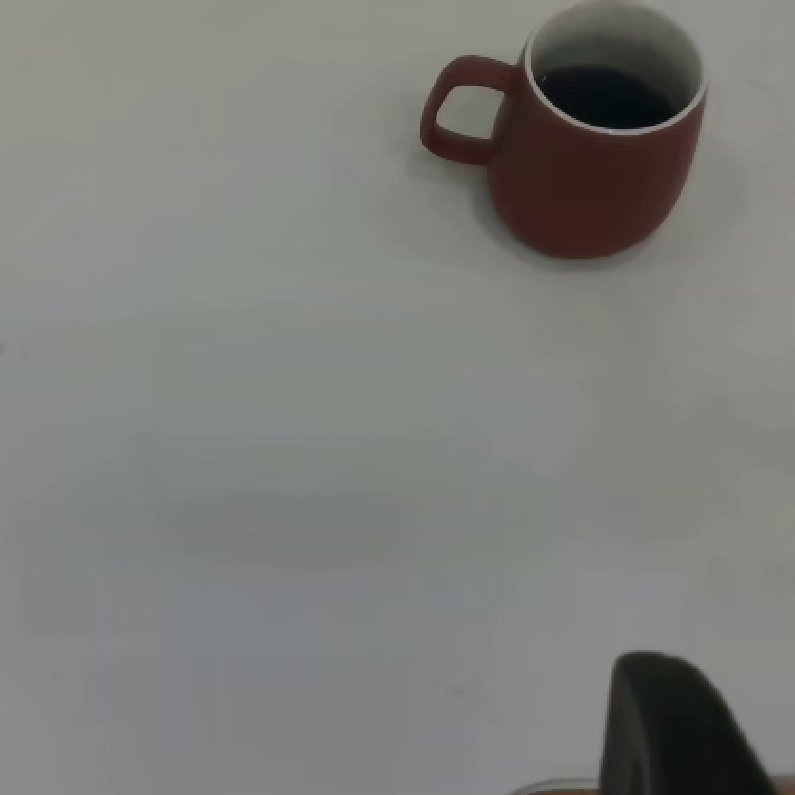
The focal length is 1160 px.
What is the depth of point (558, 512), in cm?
51.1
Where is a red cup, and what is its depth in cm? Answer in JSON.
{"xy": [600, 162], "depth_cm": 50.8}
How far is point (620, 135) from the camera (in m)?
0.493
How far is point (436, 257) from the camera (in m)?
0.570
